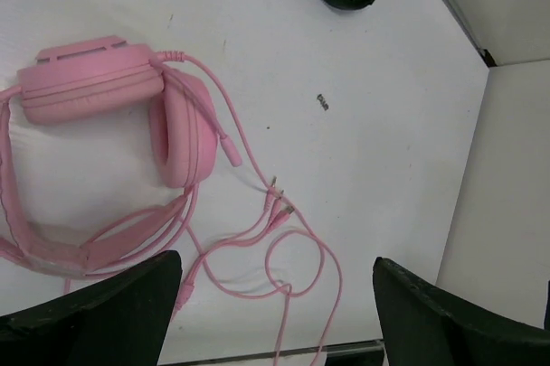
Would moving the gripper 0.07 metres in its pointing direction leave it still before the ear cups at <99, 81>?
yes

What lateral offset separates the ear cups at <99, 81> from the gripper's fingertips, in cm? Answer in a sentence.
In the left-right direction, the ear cups at <99, 81> is displaced from the claw by 12 centimetres to the left.

